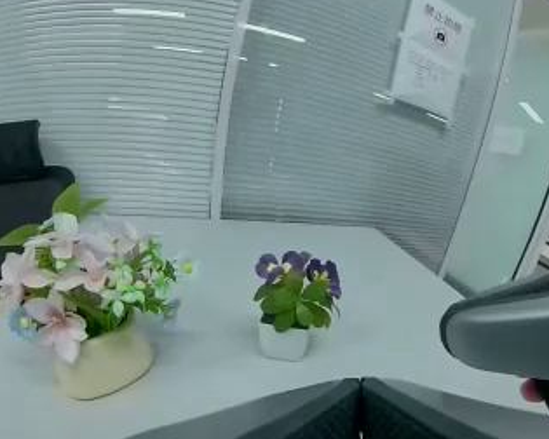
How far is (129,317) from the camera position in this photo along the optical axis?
294mm

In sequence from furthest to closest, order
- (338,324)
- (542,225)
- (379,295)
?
(542,225)
(379,295)
(338,324)

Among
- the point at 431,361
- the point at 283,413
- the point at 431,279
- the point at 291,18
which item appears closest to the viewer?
the point at 283,413

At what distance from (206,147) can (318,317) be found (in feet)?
2.235

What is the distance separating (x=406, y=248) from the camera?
3.541 feet

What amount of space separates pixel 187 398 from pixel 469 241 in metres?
1.460

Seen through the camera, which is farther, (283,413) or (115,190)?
(115,190)

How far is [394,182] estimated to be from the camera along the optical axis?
97.1 cm

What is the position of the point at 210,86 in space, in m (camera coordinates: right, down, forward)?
(-0.203, -0.392, 0.779)

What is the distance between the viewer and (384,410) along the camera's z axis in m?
0.071

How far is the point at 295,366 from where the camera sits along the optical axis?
0.327 metres

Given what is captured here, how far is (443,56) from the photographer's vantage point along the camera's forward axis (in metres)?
0.819

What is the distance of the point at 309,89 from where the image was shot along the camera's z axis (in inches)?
32.58

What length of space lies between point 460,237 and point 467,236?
0.084m

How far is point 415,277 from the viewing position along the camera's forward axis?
0.592 m

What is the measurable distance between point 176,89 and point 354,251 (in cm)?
70.3

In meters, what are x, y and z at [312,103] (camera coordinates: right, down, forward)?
(0.111, -0.384, 0.844)

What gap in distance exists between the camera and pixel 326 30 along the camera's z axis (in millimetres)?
773

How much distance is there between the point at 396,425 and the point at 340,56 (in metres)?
0.978

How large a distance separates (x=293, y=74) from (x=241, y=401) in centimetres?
86.2

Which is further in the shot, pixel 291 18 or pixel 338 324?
pixel 291 18

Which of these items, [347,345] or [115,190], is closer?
[347,345]

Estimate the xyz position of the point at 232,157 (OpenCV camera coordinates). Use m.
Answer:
(-0.134, -0.194, 0.858)
